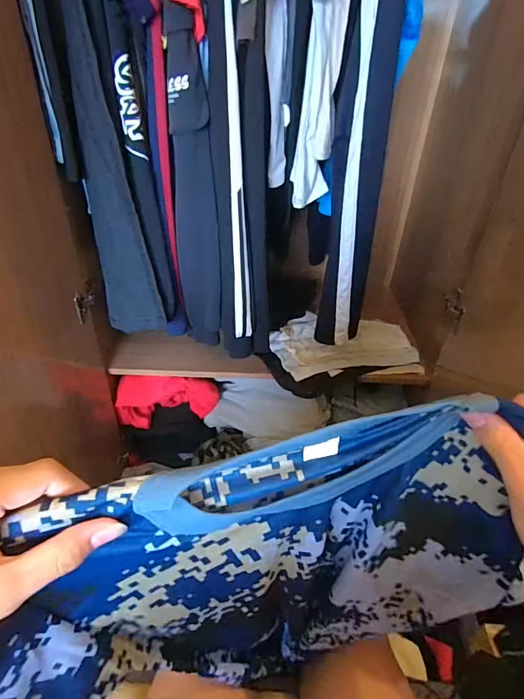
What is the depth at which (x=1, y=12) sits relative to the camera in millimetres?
598

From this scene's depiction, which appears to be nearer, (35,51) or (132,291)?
(35,51)

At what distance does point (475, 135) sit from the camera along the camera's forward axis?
1.08 meters

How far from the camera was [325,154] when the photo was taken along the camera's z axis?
835 millimetres

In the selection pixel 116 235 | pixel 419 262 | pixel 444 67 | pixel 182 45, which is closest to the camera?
pixel 182 45

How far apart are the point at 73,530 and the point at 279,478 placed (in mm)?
127

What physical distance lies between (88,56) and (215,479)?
0.69 m

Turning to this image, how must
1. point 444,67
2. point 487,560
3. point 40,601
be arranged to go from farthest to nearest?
point 444,67 → point 487,560 → point 40,601

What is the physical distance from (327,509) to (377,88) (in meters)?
0.69

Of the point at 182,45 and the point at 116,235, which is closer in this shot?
the point at 182,45

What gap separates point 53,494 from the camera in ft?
0.80

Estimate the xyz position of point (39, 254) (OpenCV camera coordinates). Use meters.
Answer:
(-0.390, -0.166, 0.724)

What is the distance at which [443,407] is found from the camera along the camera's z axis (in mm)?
285

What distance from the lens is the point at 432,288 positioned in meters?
1.34

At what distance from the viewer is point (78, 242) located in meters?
0.85

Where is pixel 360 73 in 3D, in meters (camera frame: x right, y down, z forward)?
(0.164, -0.463, 0.704)

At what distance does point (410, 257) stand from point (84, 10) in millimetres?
1084

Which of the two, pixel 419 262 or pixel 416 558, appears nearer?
pixel 416 558

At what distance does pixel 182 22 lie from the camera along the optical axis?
0.63 m

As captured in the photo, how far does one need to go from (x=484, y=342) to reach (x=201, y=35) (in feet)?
3.33

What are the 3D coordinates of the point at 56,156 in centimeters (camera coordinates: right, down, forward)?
(-36.8, -34.5, 73.7)

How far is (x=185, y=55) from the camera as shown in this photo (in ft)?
2.17

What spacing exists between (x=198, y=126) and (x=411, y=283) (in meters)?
0.91
